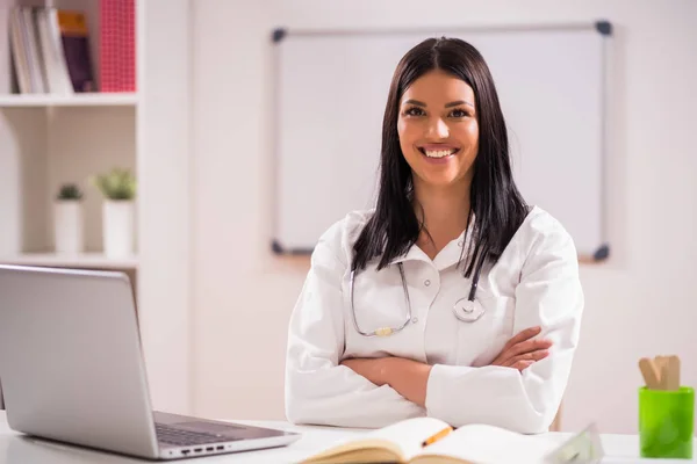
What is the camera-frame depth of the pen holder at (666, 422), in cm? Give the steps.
Edges: (682, 386), (682, 459)
Physical size across the view ≈ 10.9 cm
Size in the image = 459 - 386 = 73 px
Focal length ≈ 1000 px
Distance from the camera = focal length * physical size / size in the image = 1000 * 10.9 / 73 = 149.3 cm
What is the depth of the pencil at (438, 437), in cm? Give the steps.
Edges: (422, 445), (452, 427)
Physical size across the view ≈ 5.1 cm
Size in the image = sqrt((452 - 422)^2 + (445 - 427)^2) = 35 px
Distance from the camera = focal length * physical size / size in the image = 1000 * 5.1 / 35 = 145.7 cm
